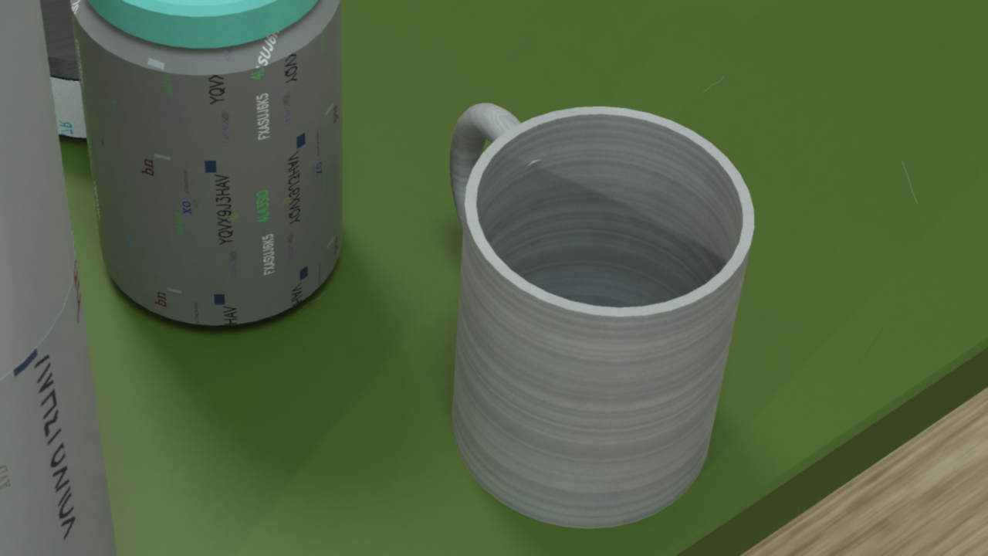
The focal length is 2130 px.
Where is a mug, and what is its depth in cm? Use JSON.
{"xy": [576, 371], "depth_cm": 55.7}
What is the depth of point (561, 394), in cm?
56.6
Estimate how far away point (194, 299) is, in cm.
63.5
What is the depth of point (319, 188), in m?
0.62
